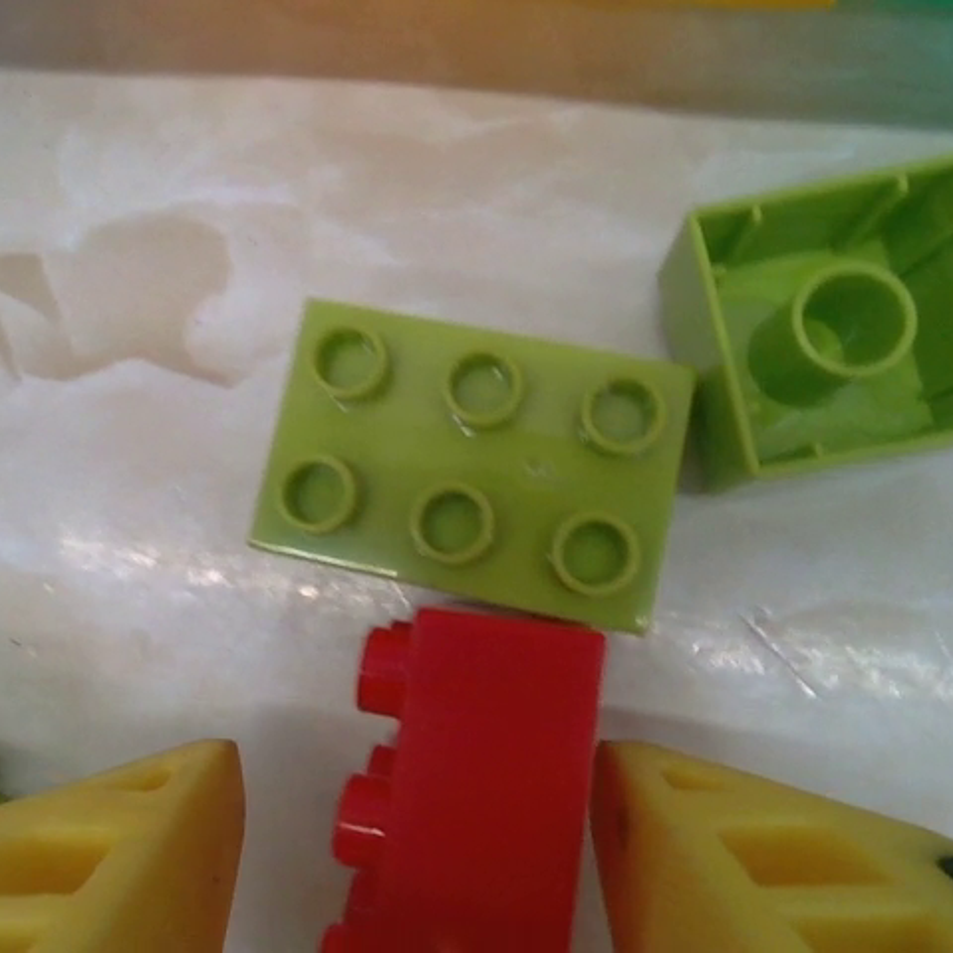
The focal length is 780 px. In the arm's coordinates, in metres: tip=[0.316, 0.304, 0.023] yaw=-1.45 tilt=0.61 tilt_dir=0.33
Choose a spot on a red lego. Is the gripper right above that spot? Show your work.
Red lego: pixel (459, 828)
Going straight down, the gripper lands at: (418, 779)
Gap right in the picture ≈ 0.006 m
Gap up in the picture ≈ -0.003 m
Picture right, in the arm's axes = (cos(yaw), sin(yaw)) = (cos(-1.45), sin(-1.45)) = (0.121, -0.993)
Picture up, in the arm's axes = (-sin(yaw), cos(yaw)) = (0.993, 0.121)
Move = gap right × picture right + gap up × picture up = 0.006 × (0.121, -0.993) + (-0.003) × (0.993, 0.121) = (-0.002, -0.006) m
Goal = tip + move = (0.316, 0.304) + (-0.002, -0.006) = (0.314, 0.298) m
Length of the move = √((-0.002)² + (-0.006)²) = 0.006 m
Lined up (within 0.02 m)? 0.006 < 0.02, so yes
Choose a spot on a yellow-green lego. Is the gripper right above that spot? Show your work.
Yellow-green lego: pixel (455, 457)
Going straight down, the gripper lands at: (418, 779)
Gap right in the picture ≈ 0.006 m
Gap up in the picture ≈ 0.038 m
Picture right, in the arm's axes = (cos(yaw), sin(yaw)) = (cos(-1.45), sin(-1.45)) = (0.121, -0.993)
Picture up, in the arm's axes = (-sin(yaw), cos(yaw)) = (0.993, 0.121)
Move = gap right × picture right + gap up × picture up = 0.006 × (0.121, -0.993) + 0.038 × (0.993, 0.121) = (0.038, -0.001) m
Goal = tip + move = (0.316, 0.304) + (0.038, -0.001) = (0.354, 0.303) m
Length of the move = √(0.038² + (-0.001)²) = 0.038 m
Lined up (within 0.02 m)? 0.038 ≥ 0.02, so no
